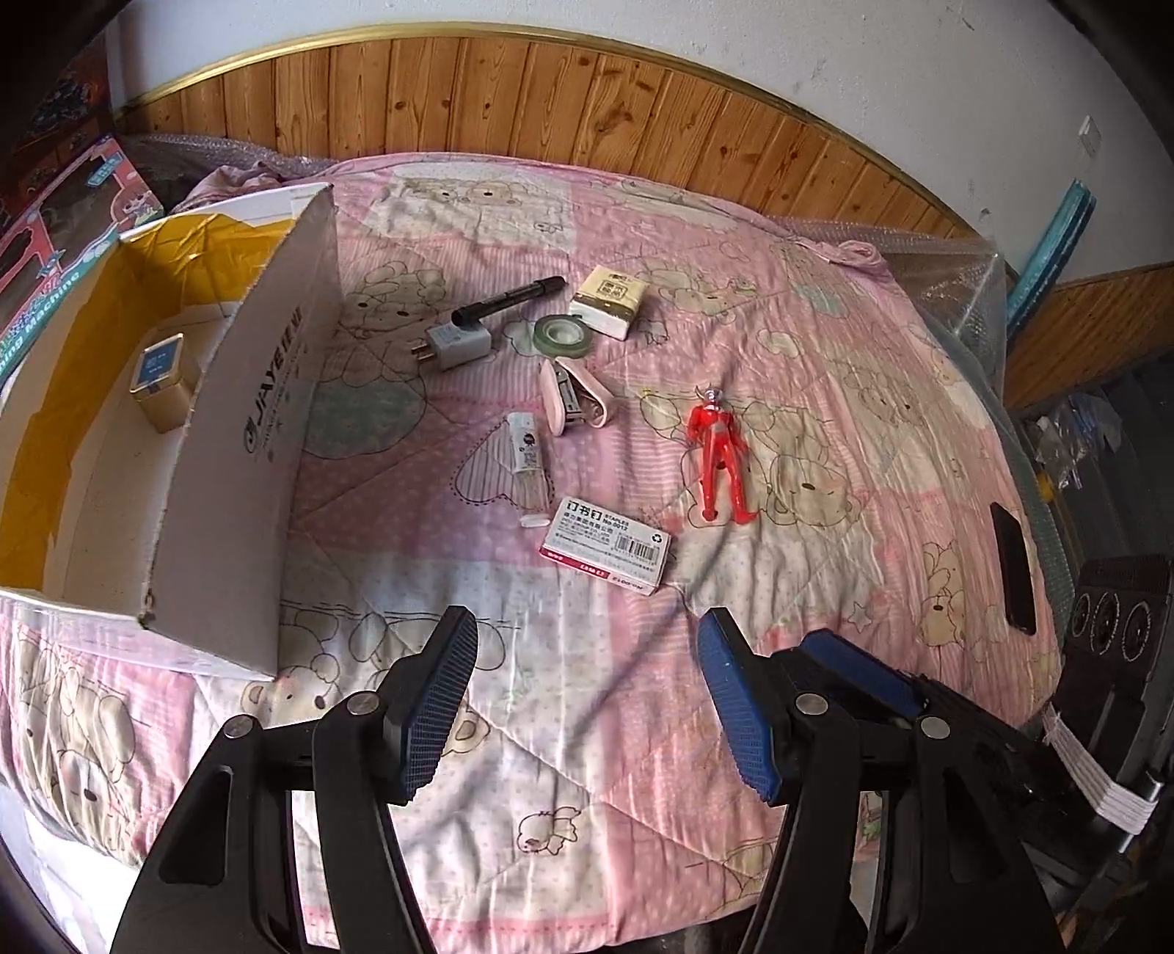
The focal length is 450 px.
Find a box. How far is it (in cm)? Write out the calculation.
Pixel: (596, 541)
Edges: (551, 524), (663, 566)
Span in the image = √((663 − 551)² + (566 − 524)²) = 120 px
Actual span ≈ 6.9 cm
Distance from the camera = focal length × actual span ÷ span in the image = 450 × 6.9 ÷ 120 = 25.9 cm
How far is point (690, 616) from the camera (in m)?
0.263
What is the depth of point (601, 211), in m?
0.499
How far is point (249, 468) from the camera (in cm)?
17.3
